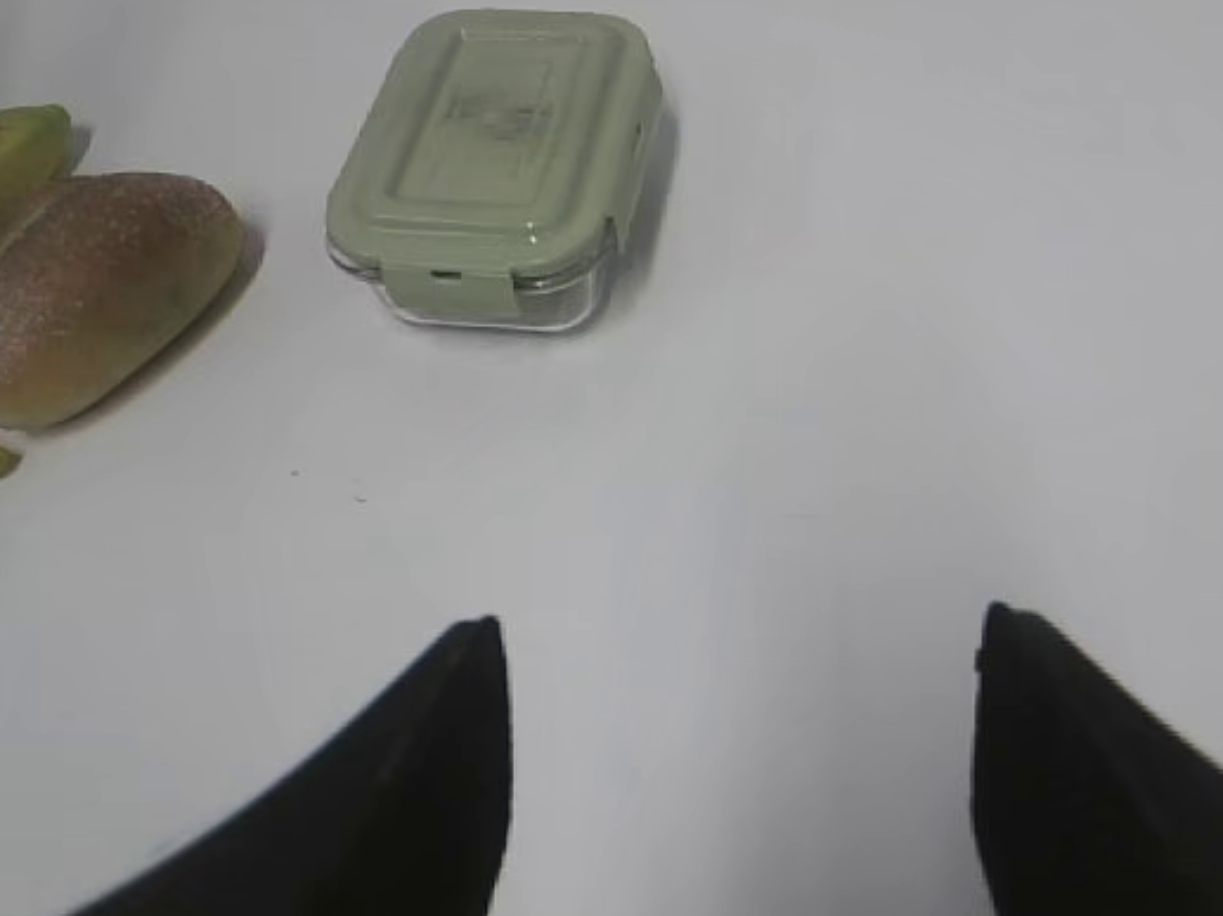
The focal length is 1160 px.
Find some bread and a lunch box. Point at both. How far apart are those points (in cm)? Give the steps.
Bread: at (95, 282), depth ≈ 40.0 cm
Lunch box: at (493, 169), depth ≈ 41.6 cm
Difference across the image ≈ 13.9 cm
Depth difference = 41.6 - 40.0 = 1.6 cm
Distance = √(difference across the image² + depth difference²) = √(13.9² + 1.6²) = 14.0 cm
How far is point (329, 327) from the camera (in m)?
0.45
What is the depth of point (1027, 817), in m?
0.10
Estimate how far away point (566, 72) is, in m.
0.44
